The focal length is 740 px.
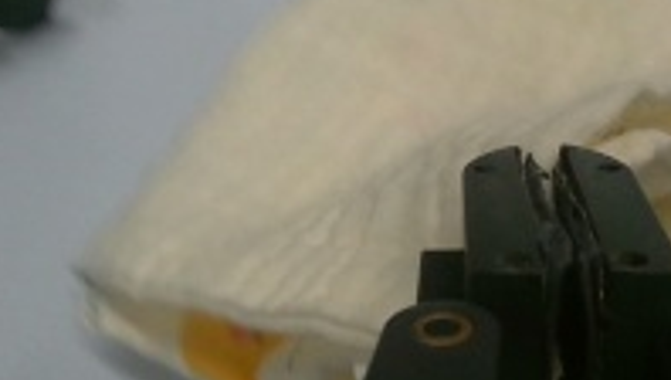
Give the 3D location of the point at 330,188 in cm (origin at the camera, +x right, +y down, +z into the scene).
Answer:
(-0.1, -0.1, 21.0)

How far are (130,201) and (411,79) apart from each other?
9.0cm

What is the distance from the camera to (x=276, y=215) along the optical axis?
0.678 feet

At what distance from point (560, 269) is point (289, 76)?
16.1cm

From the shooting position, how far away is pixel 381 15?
0.24 m

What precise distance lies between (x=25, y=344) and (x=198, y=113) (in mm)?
80

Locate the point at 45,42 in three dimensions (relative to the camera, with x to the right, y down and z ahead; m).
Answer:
(-0.096, -0.051, 0.271)

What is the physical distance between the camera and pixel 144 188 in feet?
0.76

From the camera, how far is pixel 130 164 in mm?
239

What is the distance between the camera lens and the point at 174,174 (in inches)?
8.84

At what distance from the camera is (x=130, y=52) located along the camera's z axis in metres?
0.26

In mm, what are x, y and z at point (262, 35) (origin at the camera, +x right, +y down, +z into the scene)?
(-23, -50, 247)

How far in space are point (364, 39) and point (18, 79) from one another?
116mm

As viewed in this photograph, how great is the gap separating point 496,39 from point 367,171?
61 millimetres

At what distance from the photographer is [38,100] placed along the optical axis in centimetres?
26.0

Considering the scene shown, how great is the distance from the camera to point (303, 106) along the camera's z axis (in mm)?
228

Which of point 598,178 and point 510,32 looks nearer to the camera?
point 598,178

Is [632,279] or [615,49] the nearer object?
[632,279]

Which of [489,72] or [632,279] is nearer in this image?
[632,279]

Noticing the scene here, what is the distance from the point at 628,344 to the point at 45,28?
0.25 meters

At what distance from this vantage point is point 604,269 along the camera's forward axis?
0.08m
